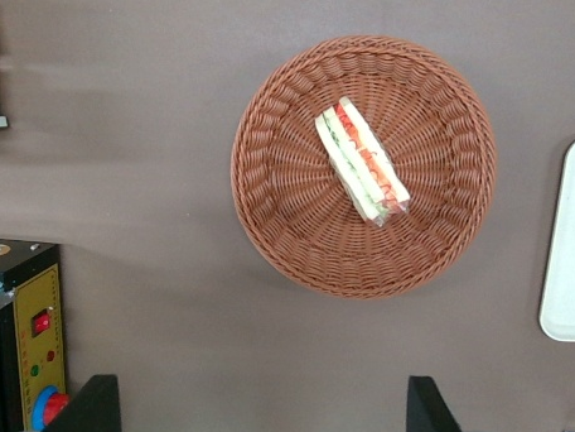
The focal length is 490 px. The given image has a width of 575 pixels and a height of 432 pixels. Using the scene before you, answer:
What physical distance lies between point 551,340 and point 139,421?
1.897ft

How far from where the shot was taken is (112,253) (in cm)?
64.5

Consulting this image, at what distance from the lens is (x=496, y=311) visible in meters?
0.621

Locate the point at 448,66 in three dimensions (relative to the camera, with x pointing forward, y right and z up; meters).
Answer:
(0.506, 0.168, 0.156)

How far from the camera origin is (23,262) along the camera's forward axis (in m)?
0.564

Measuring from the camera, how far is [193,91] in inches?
23.27

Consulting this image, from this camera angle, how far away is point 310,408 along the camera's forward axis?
2.208 ft

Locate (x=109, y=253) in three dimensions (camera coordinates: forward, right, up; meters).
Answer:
(0.645, -0.233, -0.049)

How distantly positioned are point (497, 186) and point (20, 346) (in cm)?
58.9

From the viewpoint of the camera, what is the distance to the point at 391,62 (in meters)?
0.526

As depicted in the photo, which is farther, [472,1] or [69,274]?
[69,274]

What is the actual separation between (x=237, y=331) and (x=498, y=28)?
489 mm

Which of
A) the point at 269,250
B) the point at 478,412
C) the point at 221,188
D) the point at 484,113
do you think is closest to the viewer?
the point at 484,113

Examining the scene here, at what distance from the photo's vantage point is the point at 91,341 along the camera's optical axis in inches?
26.62

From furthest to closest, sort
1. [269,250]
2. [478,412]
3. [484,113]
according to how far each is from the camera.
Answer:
1. [478,412]
2. [269,250]
3. [484,113]

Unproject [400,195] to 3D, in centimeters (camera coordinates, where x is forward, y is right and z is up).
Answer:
(47.3, 11.0, 2.0)

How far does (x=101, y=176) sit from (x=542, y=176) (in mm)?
543

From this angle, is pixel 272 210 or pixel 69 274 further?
pixel 69 274

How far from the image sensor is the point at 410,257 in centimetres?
58.5

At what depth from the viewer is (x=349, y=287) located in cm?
57.9

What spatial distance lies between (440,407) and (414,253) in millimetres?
475

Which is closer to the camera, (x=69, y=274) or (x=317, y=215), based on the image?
(x=317, y=215)

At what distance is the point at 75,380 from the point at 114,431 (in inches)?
24.64
